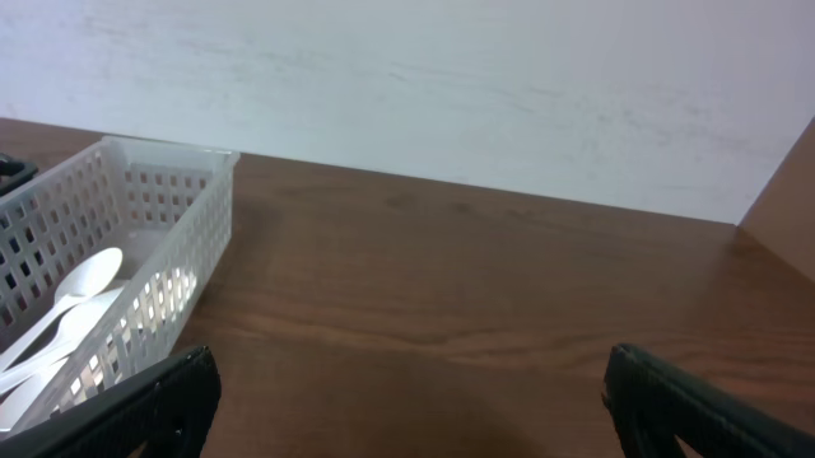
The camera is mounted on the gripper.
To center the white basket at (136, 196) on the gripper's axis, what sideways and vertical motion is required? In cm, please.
Aligning the claw with the white basket at (136, 196) in gripper coordinates takes 25.1 cm to the left and 6.1 cm down.
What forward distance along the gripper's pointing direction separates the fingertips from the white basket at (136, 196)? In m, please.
Approx. 0.286 m.
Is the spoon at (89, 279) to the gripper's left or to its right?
Left!
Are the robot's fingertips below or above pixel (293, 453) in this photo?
The robot's fingertips appear above pixel (293, 453) in the photo.
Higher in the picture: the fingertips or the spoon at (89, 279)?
The spoon at (89, 279) is higher in the picture.
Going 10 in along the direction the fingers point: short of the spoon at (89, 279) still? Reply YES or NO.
NO
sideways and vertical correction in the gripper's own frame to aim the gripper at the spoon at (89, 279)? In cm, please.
To line the gripper up with the spoon at (89, 279) in its own frame, it should move 24.6 cm to the left and 9.8 cm down.
